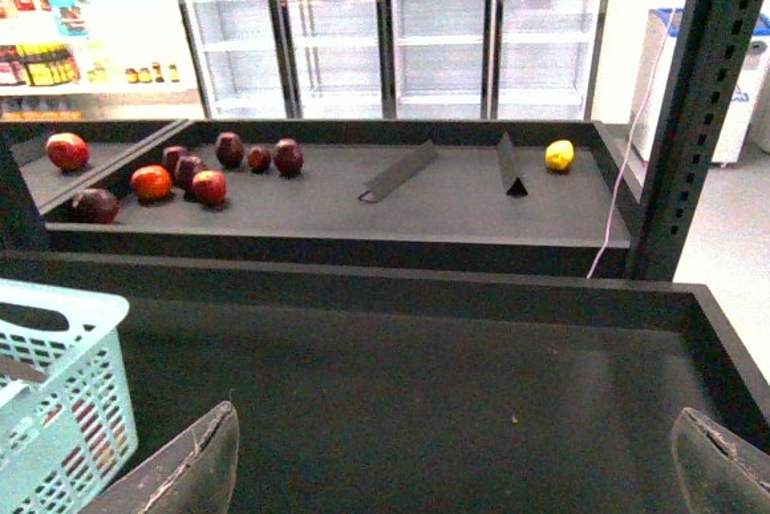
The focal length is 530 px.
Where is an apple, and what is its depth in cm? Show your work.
Pixel: (68, 150)
Endpoints: (68, 133), (68, 170)
Apparent span = 170 - 133 = 37 px
True span ~ 10.0 cm
Depth = focal length * true span / apparent span = 530 * 10.0 / 37 = 143.2 cm
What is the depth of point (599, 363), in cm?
72.3
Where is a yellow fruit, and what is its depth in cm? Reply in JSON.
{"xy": [560, 153], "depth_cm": 129.4}
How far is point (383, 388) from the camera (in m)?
0.691
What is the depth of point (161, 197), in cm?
124.7
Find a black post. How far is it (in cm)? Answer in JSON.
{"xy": [722, 8], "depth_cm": 57.1}
